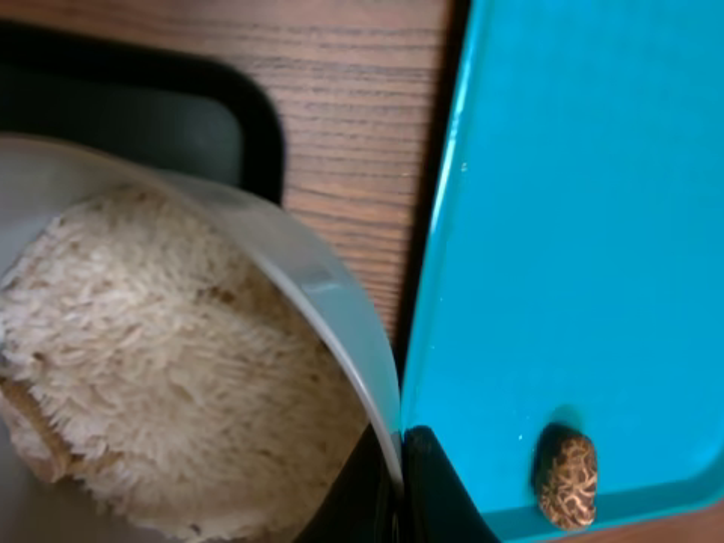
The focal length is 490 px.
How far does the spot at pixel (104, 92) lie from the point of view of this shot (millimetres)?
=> 175
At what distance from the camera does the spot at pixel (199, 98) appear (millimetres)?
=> 182
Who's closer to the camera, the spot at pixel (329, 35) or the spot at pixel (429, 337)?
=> spot at pixel (329, 35)
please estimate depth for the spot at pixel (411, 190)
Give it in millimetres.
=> 219
